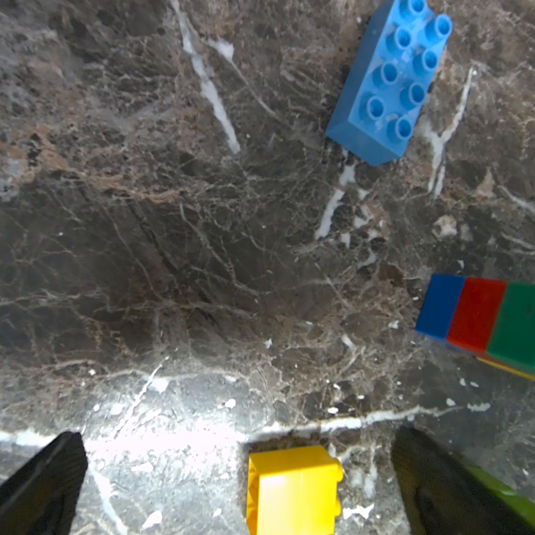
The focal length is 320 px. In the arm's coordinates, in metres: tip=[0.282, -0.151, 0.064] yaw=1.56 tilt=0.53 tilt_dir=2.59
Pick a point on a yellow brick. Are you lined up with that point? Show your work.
Yellow brick: at (291, 496)
Going straight down, the gripper lands at: (201, 379)
Error right in the picture ≈ 0.038 m
Error up in the picture ≈ -0.048 m
Picture right, in the arm's axes = (cos(yaw), sin(yaw)) = (cos(1.56), sin(1.56)) = (0.011, 1.000)
Picture up, in the arm's axes = (-sin(yaw), cos(yaw)) = (-1.000, 0.011)
Move = error right × picture right + error up × picture up = 0.038 × (0.011, 1.000) + (-0.048) × (-1.000, 0.011) = (0.048, 0.037) m
New position = tip + move = (0.282, -0.151) + (0.048, 0.037) = (0.330, -0.114) m
Length of the move = √(0.048² + 0.037²) = 0.061 m
Lined up (within 0.02 m)? 0.061 ≥ 0.02, so no
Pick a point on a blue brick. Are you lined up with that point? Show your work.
Blue brick: at (390, 79)
Going straight down, the gripper lands at: (201, 379)
Error right in the picture ≈ 0.080 m
Error up in the picture ≈ 0.124 m
Picture right, in the arm's axes = (cos(yaw), sin(yaw)) = (cos(1.56), sin(1.56)) = (0.011, 1.000)
Picture up, in the arm's axes = (-sin(yaw), cos(yaw)) = (-1.000, 0.011)
Move = error right × picture right + error up × picture up = 0.080 × (0.011, 1.000) + 0.124 × (-1.000, 0.011) = (-0.123, 0.081) m
New position = tip + move = (0.282, -0.151) + (-0.123, 0.081) = (0.159, -0.070) m
Length of the move = √((-0.123)² + 0.081²) = 0.147 m
Lined up (within 0.02 m)? 0.147 ≥ 0.02, so no
